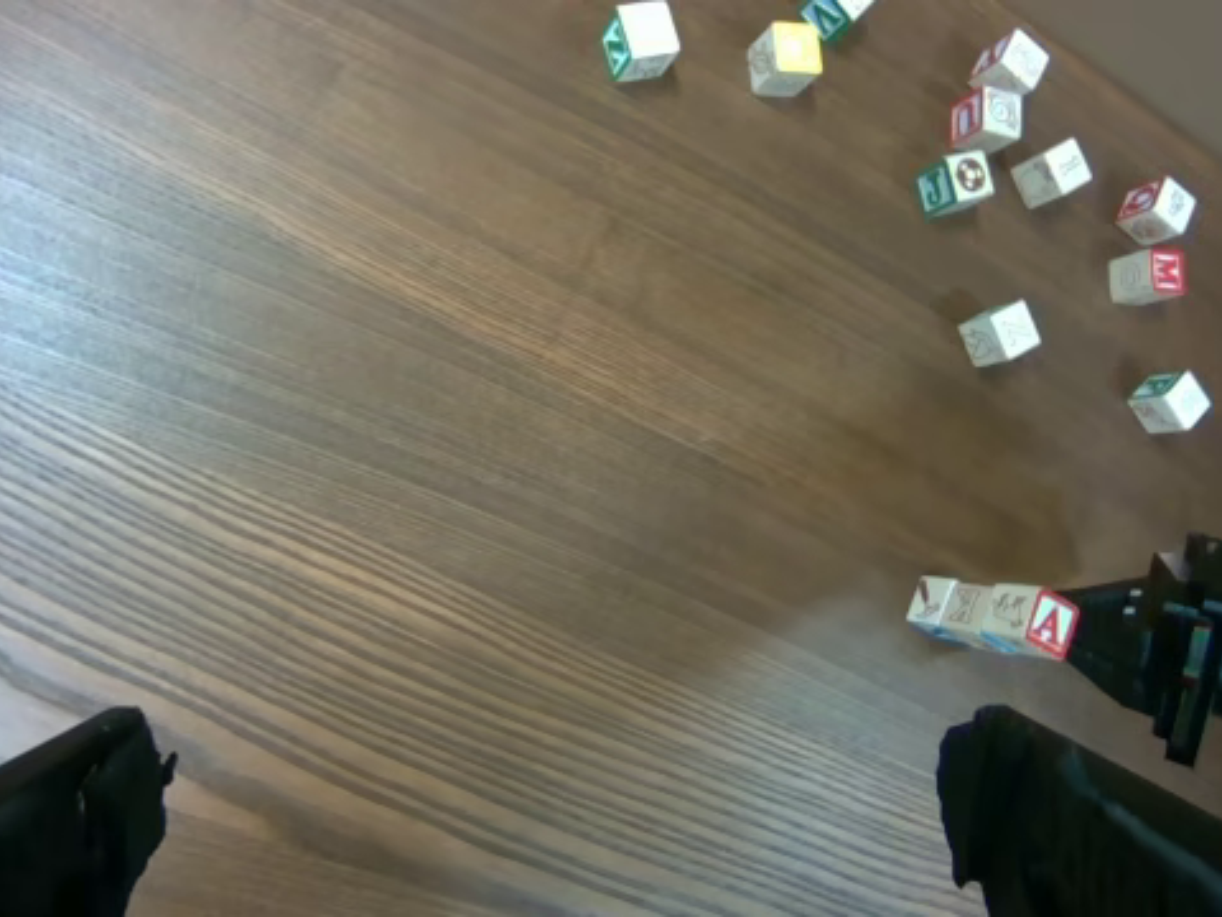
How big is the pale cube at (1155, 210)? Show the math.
Real size ≈ 4.1 cm
Edge pixels: (1134, 189), (1177, 232)
Size in pixels = √((1177 − 1134)² + (232 − 189)²) = 61 px
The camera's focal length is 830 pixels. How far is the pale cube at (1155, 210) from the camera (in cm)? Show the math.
Depth = focal length × real size / size in pixels = 830 × 4.1 / 61 = 55.8 cm
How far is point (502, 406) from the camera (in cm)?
44.4
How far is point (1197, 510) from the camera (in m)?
0.582
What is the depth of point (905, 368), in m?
0.521
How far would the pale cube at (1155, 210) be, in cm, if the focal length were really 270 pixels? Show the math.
Depth = focal length × real size / size in pixels = 270 × 4.1 / 61 = 18.1 cm
